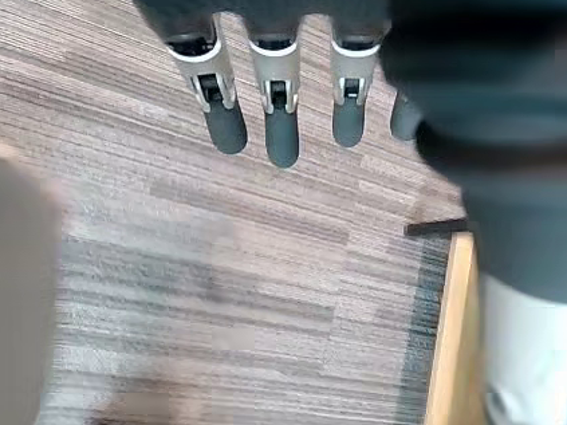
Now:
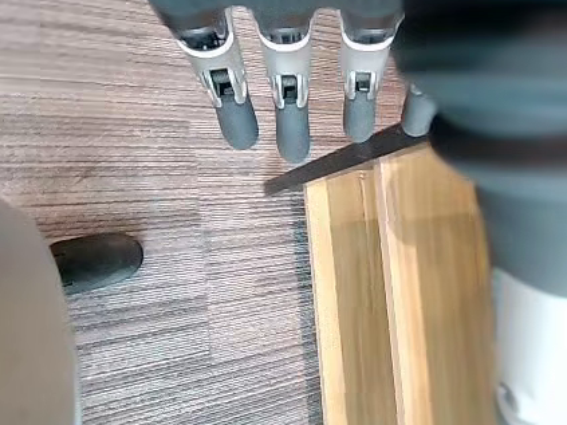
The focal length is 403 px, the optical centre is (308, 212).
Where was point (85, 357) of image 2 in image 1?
[227, 329]
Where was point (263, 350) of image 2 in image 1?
[363, 380]
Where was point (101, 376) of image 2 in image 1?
[233, 351]
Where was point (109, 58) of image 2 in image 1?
[319, 91]
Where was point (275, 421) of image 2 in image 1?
out of view
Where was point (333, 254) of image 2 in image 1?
[463, 309]
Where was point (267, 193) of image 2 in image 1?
[405, 238]
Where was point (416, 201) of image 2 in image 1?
out of view
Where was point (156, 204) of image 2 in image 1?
[317, 218]
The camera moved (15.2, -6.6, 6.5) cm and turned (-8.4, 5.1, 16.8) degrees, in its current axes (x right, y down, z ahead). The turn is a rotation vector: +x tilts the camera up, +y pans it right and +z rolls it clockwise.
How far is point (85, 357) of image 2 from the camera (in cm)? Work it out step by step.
Same point in image 1: (227, 329)
Lens distortion: small
With the camera's turn undone = (227, 329) rotated by (8.4, -5.1, -16.8) degrees = (221, 292)
Parallax in x = 221 - 85 = 136 px
Pixels from centre = 221 - 308 = -87 px
Depth = (focal length × move right - pixels from centre × move ahead) / parallax = (403 × 15.2 - (-87) × 6.5) / 136 = (6125.6 - (-565.5)) / 136 = 6691.1 / 136 = 49.2 cm
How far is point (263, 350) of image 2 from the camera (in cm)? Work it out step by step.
Same point in image 1: (363, 380)
Lens distortion: small
With the camera's turn undone = (363, 380) rotated by (8.4, -5.1, -16.8) degrees = (361, 297)
Parallax in x = 361 - 263 = 98 px
Pixels from centre = 361 - 308 = 53 px
Depth = (focal length × move right - pixels from centre × move ahead) / parallax = (403 × 15.2 - 53 × 6.5) / 98 = (6125.6 - 344.5) / 98 = 5781.1 / 98 = 59.0 cm
